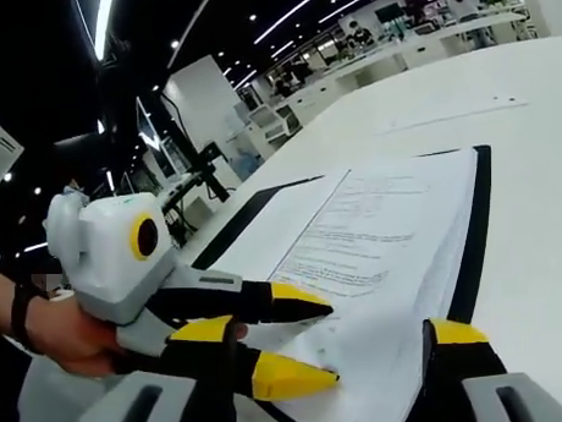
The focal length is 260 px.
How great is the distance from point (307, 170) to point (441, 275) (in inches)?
15.53

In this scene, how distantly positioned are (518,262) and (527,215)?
0.046m

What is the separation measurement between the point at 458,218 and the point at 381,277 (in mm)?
80

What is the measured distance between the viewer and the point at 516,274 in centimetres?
11.0

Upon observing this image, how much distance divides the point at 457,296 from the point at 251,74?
6.049 m

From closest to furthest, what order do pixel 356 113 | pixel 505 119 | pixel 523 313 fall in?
pixel 523 313 < pixel 505 119 < pixel 356 113

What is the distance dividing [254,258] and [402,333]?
23.6 cm

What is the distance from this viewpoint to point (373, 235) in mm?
224

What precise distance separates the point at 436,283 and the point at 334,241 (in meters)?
0.123

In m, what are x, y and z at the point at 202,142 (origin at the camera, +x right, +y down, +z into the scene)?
(-1.405, -1.176, 4.279)

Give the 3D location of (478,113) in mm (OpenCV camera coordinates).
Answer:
(286, -150, 281)

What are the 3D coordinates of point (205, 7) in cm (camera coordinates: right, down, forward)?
(-125.0, -290.5, 279.8)

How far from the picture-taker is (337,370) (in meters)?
0.138

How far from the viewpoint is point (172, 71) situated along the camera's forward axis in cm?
423.6

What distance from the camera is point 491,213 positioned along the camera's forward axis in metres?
0.158

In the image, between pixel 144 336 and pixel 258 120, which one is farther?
pixel 258 120

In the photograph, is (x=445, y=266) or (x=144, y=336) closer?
(x=144, y=336)

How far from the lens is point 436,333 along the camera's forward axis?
0.269 feet

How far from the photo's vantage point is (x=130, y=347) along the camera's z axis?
12.1 centimetres

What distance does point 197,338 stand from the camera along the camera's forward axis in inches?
3.49

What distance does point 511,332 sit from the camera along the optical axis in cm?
8.9

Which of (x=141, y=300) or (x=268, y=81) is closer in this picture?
(x=141, y=300)

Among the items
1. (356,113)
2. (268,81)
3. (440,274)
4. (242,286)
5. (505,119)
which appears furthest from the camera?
(268,81)
